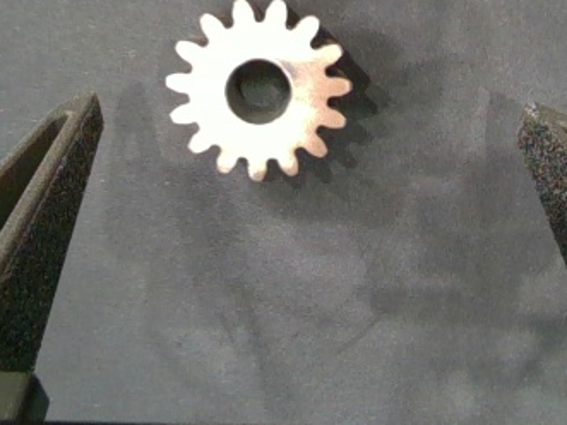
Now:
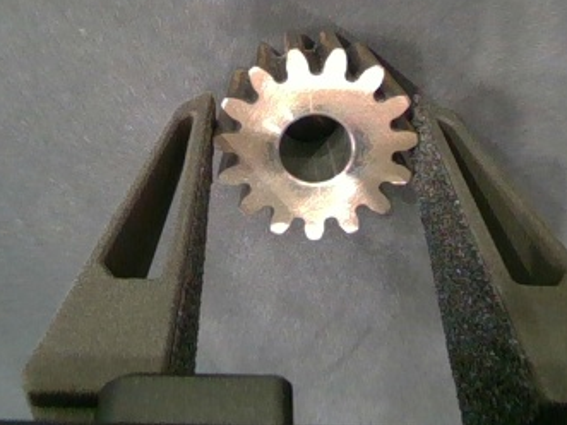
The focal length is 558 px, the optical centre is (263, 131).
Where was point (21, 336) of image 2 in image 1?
hidden
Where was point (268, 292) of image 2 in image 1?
[294, 265]
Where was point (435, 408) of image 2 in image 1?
[438, 399]
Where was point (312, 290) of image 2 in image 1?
[337, 268]
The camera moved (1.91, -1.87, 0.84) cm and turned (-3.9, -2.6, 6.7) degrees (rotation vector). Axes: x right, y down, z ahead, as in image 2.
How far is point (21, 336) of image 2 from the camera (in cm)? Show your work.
In image 1: hidden, so can't triangulate
Depth by eye ≈ 16.5 cm
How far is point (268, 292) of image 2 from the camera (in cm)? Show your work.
In image 1: (294, 265)
Lens distortion: small
With the camera's turn undone = (294, 265) rotated by (3.9, 2.6, -6.7) degrees = (332, 220)
Shift in y = 220 − 292 = -72 px
Pixels from centre = 220 − 131 = 89 px
Depth = (focal length × move down − pixels from centre × move ahead) / shift = (558 × (-1.87) − 89 × 0.84) / (-72) = (-1043.46 − 74.76) / (-72) = -1118.22 / (-72) = 15.5 cm
